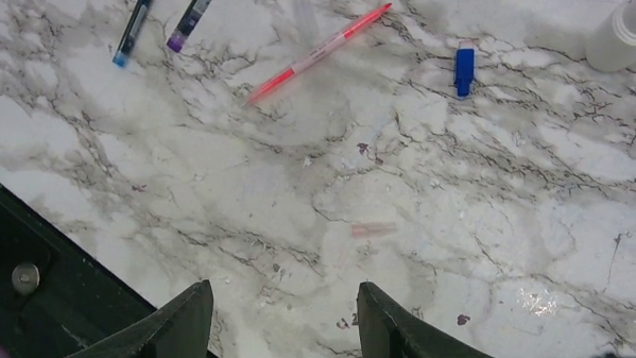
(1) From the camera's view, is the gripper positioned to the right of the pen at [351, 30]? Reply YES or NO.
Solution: NO.
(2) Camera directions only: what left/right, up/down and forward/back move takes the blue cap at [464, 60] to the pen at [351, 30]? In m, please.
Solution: left by 0.081, up by 0.034, forward by 0.023
